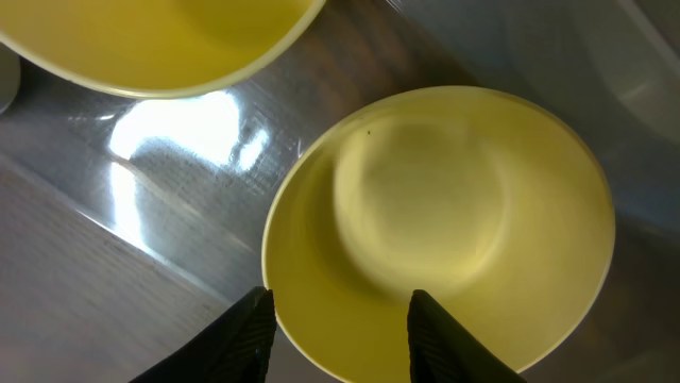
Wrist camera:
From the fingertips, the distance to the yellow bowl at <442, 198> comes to 9.2 cm.
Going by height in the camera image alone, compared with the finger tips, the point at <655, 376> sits lower.
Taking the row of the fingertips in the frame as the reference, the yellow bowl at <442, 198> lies above it.
